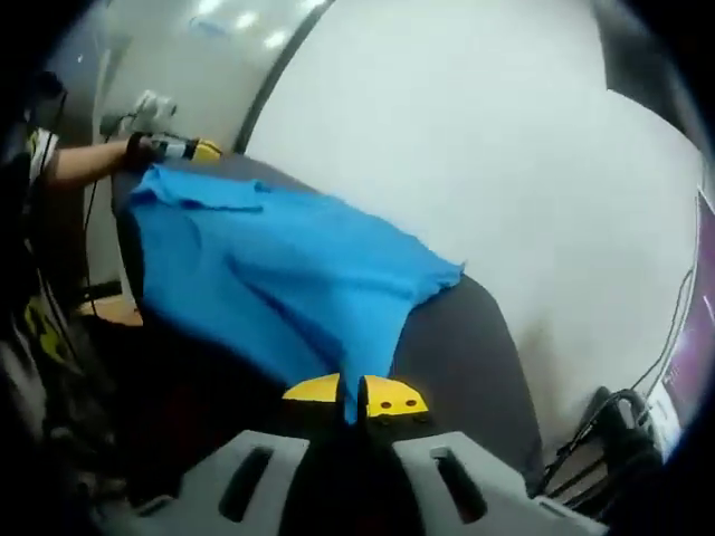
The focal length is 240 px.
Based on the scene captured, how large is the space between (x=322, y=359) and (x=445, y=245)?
2.205ft

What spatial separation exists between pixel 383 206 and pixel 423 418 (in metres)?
0.757

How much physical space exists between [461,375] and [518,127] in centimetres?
78.6

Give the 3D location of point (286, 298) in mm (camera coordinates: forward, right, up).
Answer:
(175, -54, -24)

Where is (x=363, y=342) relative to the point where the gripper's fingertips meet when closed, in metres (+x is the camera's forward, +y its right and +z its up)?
(0.037, -0.006, 0.002)

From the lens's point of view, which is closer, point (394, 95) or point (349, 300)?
point (349, 300)

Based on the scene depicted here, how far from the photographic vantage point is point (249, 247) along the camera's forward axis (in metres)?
0.217

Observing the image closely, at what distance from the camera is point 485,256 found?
0.675 metres

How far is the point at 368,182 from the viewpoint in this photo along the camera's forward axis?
78.0 cm

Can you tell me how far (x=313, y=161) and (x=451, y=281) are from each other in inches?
27.33

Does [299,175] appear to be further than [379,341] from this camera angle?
Yes

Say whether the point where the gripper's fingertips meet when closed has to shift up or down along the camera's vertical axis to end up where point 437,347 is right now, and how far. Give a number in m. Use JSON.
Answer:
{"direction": "down", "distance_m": 0.028}

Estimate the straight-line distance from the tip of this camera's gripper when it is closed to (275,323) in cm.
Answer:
7.1

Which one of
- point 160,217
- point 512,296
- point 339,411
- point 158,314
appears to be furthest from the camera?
point 512,296

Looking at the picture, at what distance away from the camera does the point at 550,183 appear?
1.736 feet

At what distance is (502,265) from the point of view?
0.654 metres

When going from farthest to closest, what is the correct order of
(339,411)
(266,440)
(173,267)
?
(173,267) → (339,411) → (266,440)

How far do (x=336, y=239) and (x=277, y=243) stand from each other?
0.386ft

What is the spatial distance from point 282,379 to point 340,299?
9.9 centimetres

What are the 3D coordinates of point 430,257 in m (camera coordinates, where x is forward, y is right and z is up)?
(0.561, 0.181, 0.026)

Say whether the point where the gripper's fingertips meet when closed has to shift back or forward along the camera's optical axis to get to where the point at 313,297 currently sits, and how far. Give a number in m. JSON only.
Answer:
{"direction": "forward", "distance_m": 0.062}

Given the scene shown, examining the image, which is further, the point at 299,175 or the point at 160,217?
the point at 299,175

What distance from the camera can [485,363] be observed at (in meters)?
0.235

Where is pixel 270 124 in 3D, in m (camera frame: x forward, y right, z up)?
(0.889, -0.396, 0.661)

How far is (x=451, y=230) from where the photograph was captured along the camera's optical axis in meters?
0.705

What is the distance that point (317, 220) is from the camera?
0.403 m

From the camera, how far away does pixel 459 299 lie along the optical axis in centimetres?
41.3
